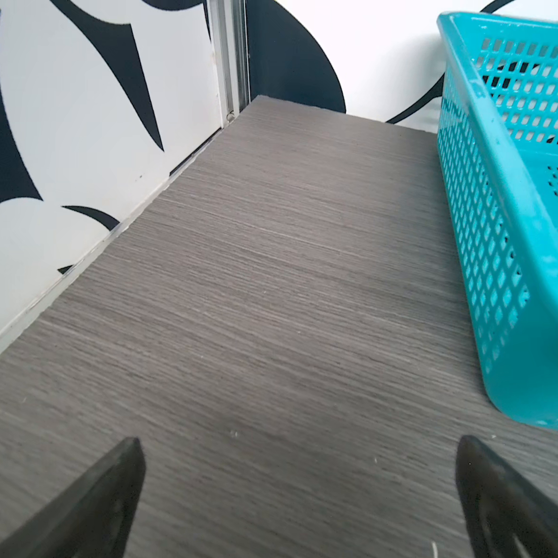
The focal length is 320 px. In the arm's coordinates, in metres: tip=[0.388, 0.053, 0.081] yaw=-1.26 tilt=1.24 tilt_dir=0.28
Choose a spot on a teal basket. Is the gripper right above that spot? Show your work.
Teal basket: pixel (545, 247)
Going straight down, the gripper lands at: (283, 505)
Error right in the picture ≈ 0.084 m
Error up in the picture ≈ 0.052 m
Picture right, in the arm's axes = (cos(yaw), sin(yaw)) = (cos(-1.26), sin(-1.26)) = (0.306, -0.952)
Picture up, in the arm's axes = (-sin(yaw), cos(yaw)) = (0.952, 0.306)
Move = error right × picture right + error up × picture up = 0.084 × (0.306, -0.952) + 0.052 × (0.952, 0.306) = (0.075, -0.064) m
Target = tip + move = (0.388, 0.053) + (0.075, -0.064) = (0.463, -0.011) m
Distance to move = √(0.075² + (-0.064)²) = 0.099 m
Lined up (within 0.02 m)? 0.099 ≥ 0.02, so no
